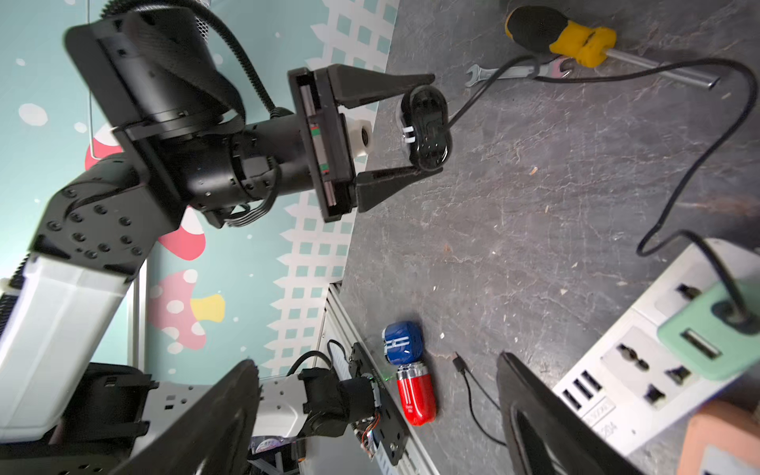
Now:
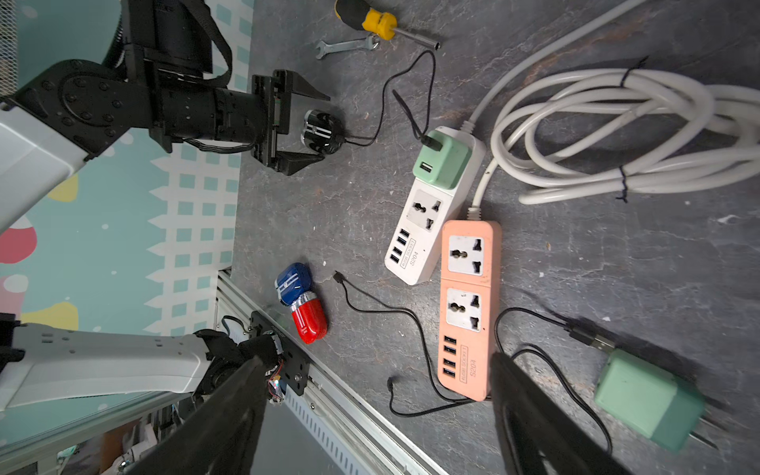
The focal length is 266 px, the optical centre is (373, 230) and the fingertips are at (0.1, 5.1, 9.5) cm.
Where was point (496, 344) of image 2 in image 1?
out of view
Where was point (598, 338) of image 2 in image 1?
out of view
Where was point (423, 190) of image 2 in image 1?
[651, 333]
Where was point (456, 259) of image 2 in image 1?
out of view
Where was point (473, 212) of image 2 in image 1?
out of view
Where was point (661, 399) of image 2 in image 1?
out of view
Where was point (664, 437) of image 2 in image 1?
out of view
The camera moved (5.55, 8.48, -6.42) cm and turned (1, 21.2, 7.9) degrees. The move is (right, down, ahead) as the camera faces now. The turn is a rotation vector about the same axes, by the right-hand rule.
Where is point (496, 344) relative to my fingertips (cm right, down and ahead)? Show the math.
Match in image 1: out of view, so can't triangulate
Estimated depth ≈ 26.1 cm
Right of the camera ≈ 12.1 cm
Down from the camera ≈ 10.4 cm
Offset = (right, down, depth) - fingertips = (12.1, 10.4, 26.1) - (0.1, 5.1, 9.5) = (12.0, 5.3, 16.6) cm
Would closing now pinch that exact spot? no
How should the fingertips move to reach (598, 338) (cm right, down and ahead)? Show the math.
Match in image 1: out of view, so can't triangulate
Estimated depth ≈ 21.1 cm
Right of the camera ≈ 17.9 cm
Down from the camera ≈ 8.1 cm
Offset = (right, down, depth) - fingertips = (17.9, 8.1, 21.1) - (0.1, 5.1, 9.5) = (17.8, 3.0, 11.6) cm
Would closing now pinch that exact spot? no
